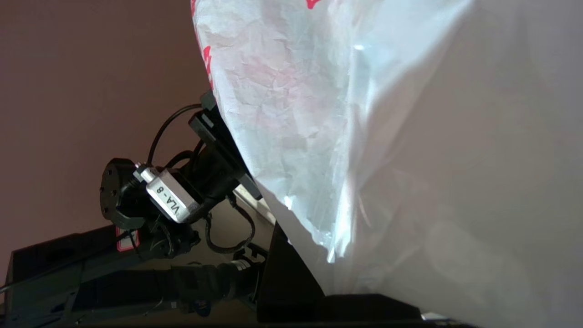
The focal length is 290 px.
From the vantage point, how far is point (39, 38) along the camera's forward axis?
490 millimetres

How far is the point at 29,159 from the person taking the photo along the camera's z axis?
1.676 ft

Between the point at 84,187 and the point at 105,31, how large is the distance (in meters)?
0.303

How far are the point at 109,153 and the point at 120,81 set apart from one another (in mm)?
147

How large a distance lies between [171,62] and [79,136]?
9.60 inches

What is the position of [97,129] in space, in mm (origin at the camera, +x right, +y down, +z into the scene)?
(-384, -68, 579)

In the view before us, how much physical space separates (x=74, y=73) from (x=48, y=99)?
0.064 metres

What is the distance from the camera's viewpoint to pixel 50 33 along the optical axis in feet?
1.638

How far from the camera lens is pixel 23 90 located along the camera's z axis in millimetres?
489

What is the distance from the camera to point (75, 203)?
1.883 feet

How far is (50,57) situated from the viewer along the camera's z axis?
1.660 feet

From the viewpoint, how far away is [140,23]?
23.48 inches

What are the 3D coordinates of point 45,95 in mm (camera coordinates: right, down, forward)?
(-429, -119, 511)

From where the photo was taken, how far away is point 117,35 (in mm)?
571

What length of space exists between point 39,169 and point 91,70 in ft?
0.664

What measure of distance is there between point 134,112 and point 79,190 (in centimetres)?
18.7

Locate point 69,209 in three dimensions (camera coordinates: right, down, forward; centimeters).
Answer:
(-43.2, 8.8, 56.8)

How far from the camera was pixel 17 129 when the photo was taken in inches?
19.32
